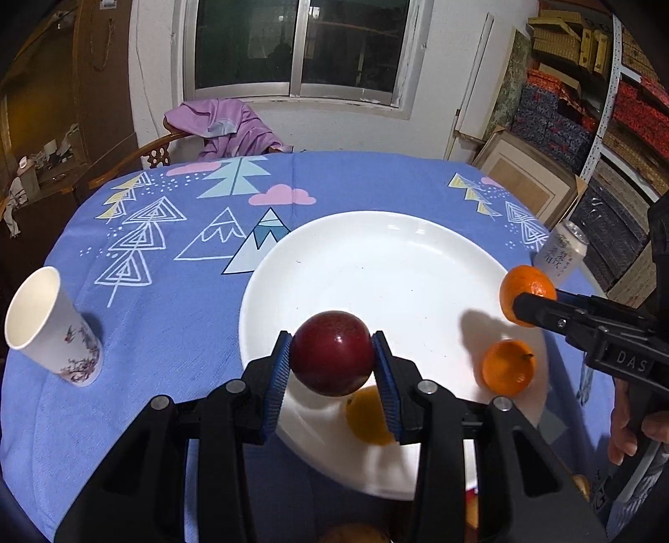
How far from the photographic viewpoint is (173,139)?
73.0cm

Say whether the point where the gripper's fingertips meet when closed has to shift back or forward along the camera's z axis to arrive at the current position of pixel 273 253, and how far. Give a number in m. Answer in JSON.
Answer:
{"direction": "forward", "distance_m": 0.067}

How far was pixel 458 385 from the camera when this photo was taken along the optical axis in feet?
0.552

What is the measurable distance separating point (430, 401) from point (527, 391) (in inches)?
6.17

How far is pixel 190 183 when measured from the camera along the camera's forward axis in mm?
329

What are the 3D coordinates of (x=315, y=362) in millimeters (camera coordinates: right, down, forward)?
(-6, 36, 101)

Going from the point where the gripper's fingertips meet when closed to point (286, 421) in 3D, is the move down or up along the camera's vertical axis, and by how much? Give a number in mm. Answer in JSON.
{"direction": "down", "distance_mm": 43}

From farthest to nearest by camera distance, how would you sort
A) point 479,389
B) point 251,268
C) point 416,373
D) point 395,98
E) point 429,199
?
point 395,98 > point 429,199 > point 251,268 > point 479,389 > point 416,373

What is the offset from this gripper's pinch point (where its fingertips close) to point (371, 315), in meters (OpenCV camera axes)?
(0.034, -0.002, 0.076)

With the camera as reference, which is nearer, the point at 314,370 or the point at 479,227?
the point at 314,370

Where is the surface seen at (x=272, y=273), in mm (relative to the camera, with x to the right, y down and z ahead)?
(-44, -1, 192)

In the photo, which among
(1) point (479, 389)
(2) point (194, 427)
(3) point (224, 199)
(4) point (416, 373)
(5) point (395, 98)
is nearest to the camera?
(2) point (194, 427)

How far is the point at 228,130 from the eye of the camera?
738 millimetres

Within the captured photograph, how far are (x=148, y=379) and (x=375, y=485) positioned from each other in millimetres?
170

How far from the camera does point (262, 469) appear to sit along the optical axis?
0.401 ft

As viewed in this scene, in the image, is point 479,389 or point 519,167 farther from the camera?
point 519,167

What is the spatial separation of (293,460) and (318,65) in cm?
139.3

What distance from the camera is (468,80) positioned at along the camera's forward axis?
36.16 inches

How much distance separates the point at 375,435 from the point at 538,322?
118 mm

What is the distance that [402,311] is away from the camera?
21.3 centimetres

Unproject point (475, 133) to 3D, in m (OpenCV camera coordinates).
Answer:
(0.836, -0.815, 1.146)

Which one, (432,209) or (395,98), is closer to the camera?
(432,209)

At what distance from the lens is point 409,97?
41.38 inches

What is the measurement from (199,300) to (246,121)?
2.641 ft

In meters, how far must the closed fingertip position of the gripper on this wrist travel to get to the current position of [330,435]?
0.060

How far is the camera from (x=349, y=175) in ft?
1.241
